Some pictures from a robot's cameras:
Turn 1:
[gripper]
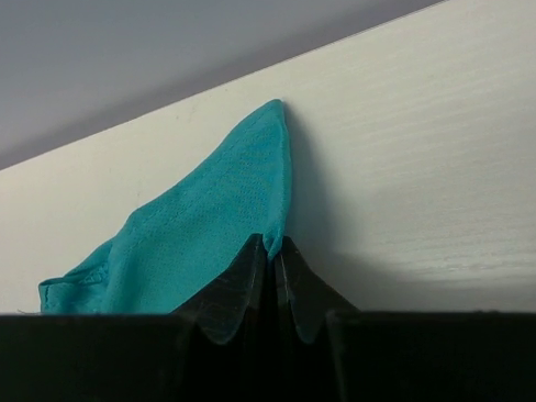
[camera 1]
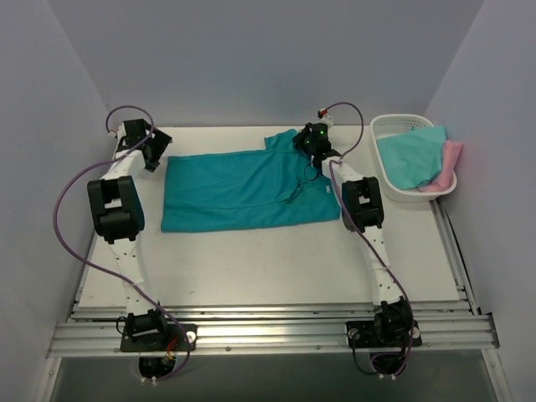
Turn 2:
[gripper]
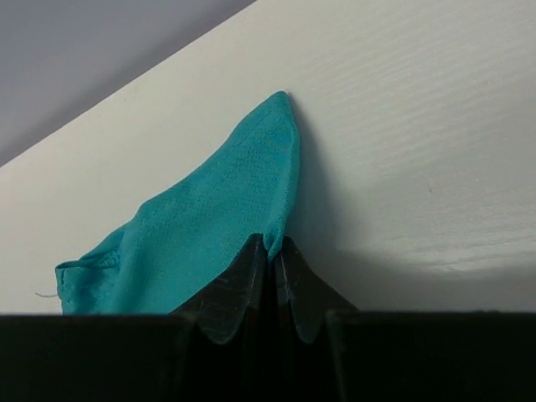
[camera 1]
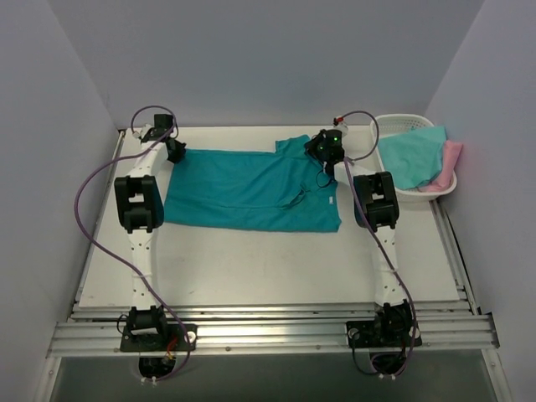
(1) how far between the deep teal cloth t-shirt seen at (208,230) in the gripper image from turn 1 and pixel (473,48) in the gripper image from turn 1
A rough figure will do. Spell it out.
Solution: Eleven centimetres.
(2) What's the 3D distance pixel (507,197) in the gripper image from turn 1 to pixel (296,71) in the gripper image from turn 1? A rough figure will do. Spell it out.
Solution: Nine centimetres.
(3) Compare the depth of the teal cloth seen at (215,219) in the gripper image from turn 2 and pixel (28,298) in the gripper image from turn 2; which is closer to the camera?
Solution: The teal cloth seen at (215,219) in the gripper image from turn 2.
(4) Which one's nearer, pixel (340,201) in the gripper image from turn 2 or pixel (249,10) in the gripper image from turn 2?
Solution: Pixel (340,201) in the gripper image from turn 2.
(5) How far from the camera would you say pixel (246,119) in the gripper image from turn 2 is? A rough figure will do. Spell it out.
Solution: Sixteen centimetres.
